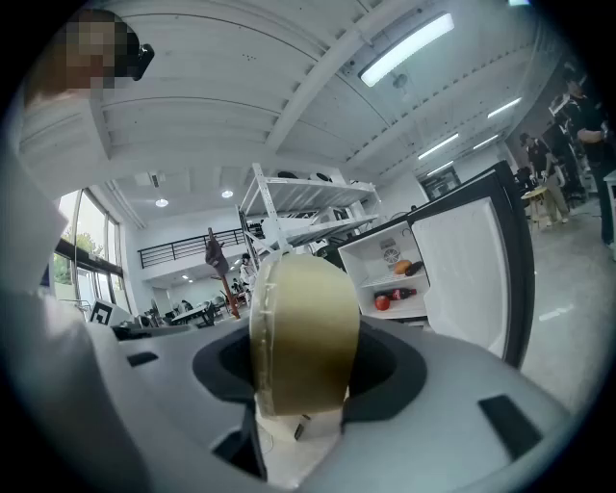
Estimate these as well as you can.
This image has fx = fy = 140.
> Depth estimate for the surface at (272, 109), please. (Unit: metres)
1.26 m.
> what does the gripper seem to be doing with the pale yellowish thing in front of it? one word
Holding
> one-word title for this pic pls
Workshop
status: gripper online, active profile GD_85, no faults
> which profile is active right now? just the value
GD_85
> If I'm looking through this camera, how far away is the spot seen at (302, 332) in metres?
0.07 m.
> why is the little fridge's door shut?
It isn't, the door's open
